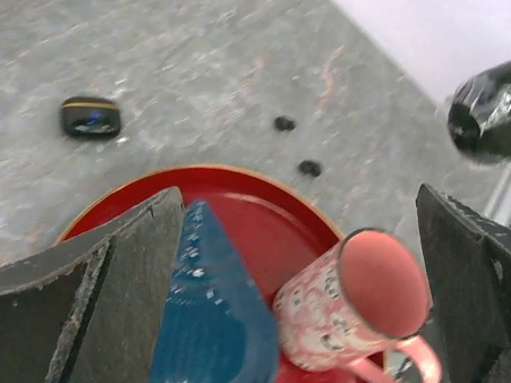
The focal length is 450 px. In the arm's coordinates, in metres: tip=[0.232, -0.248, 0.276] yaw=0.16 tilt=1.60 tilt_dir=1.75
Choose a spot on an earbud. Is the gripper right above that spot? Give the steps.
Earbud: pixel (308, 168)
Going straight down, the gripper lands at: (143, 377)
Error right in the image ≈ 0.136 m
Error up in the image ≈ 0.241 m
Image right, in the arm's axes = (cos(yaw), sin(yaw)) = (cos(0.16), sin(0.16)) = (0.987, 0.159)
Image up, in the arm's axes = (-sin(yaw), cos(yaw)) = (-0.159, 0.987)
Move = error right × image right + error up × image up = 0.136 × (0.987, 0.159) + 0.241 × (-0.159, 0.987) = (0.096, 0.259) m
Goal = tip + move = (0.232, -0.248) + (0.096, 0.259) = (0.328, 0.011) m
Distance to move = √(0.096² + 0.259²) = 0.276 m
Lined up (within 0.02 m)? 0.276 ≥ 0.02, so no
